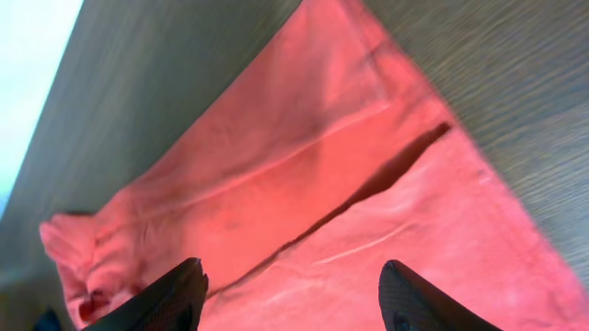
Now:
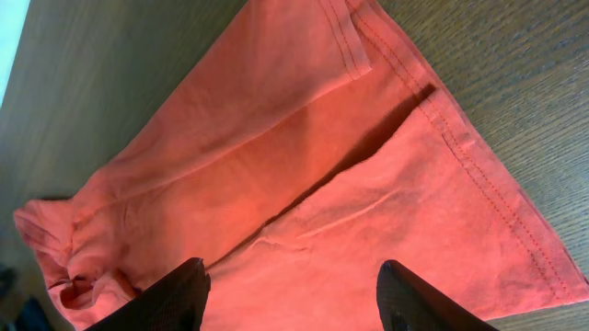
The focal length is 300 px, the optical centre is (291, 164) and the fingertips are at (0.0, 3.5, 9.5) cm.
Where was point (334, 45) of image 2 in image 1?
[352, 82]
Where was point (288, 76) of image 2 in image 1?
[308, 109]
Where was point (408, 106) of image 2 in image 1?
[423, 142]
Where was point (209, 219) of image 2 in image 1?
[226, 241]
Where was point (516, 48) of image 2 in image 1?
[530, 91]
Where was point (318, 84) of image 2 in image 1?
[335, 118]
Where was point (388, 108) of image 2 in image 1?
[405, 143]
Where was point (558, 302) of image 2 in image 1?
out of view
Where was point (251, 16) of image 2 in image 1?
[274, 53]
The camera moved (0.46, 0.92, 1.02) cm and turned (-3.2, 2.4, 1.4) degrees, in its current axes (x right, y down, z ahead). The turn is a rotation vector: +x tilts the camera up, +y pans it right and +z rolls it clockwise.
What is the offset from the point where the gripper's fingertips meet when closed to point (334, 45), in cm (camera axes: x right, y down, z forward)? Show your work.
Match in image 1: (352, 82)
Lens distortion: small
Corrected for the turn = (352, 82) rotated by (3.2, -2.4, -1.4) degrees = (338, 63)
Disparity in y = 63 − 45 = 18 px
Pixels from centre = 63 − 164 = -101 px
Depth = (focal length × move down − pixels from centre × move ahead) / disparity = (300 × 0.92 − (-101) × 1.02) / 18 = (276 − (-103.02)) / 18 = 379.02 / 18 = 21.1 cm
Right of the camera = (x − centre x) × depth / focal length = (334 − 291) × 21.1 / 300 = 3.0 cm
Down from the camera = (y − centre y) × depth / focal length = (45 − 164) × 21.1 / 300 = -8.4 cm
Offset = (right, down, depth) − fingertips = (3.0, -8.4, 21.1) − (0.0, 3.5, 9.5) = (3.0, -11.9, 11.6) cm
Between the fingers? no
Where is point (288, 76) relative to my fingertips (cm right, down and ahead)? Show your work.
Match in image 1: (308, 109)
Lens distortion: small
Corrected for the turn = (308, 109) rotated by (3.2, -2.4, -1.4) degrees = (294, 91)
Disparity in y = 91 − 76 = 15 px
Pixels from centre = 91 − 164 = -73 px
Depth = (focal length × move down − pixels from centre × move ahead) / disparity = (300 × 0.92 − (-73) × 1.02) / 15 = (276 − (-74.46)) / 15 = 350.46 / 15 = 23.4 cm
Right of the camera = (x − centre x) × depth / focal length = (288 − 291) × 23.4 / 300 = -0.2 cm
Down from the camera = (y − centre y) × depth / focal length = (76 − 164) × 23.4 / 300 = -6.9 cm
Offset = (right, down, depth) − fingertips = (-0.2, -6.9, 23.4) − (0.0, 3.5, 9.5) = (-0.2, -10.4, 13.9) cm
Between the fingers? no
